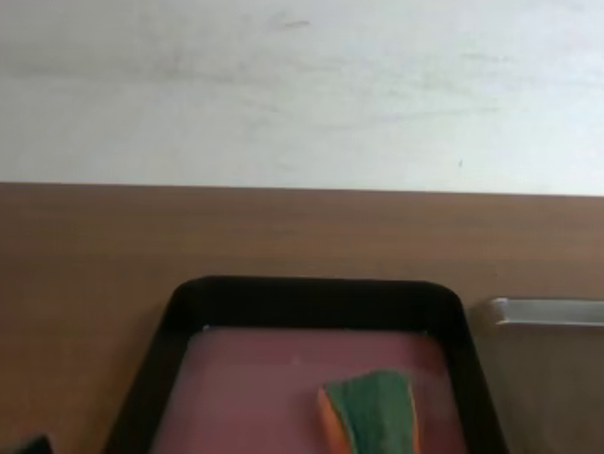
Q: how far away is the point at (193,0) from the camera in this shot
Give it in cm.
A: It's roughly 56.1 centimetres from the lens.
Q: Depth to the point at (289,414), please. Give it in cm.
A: Somewhere near 32.5 centimetres.
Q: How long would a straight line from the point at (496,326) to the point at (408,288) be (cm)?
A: I'd say 7.9 centimetres.
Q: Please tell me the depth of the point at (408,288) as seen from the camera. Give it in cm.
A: 37.9 centimetres, roughly.
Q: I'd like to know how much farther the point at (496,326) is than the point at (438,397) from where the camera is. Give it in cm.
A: Depth difference is 6.5 centimetres.
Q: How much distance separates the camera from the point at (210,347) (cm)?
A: The point at (210,347) sits about 38.0 centimetres away.
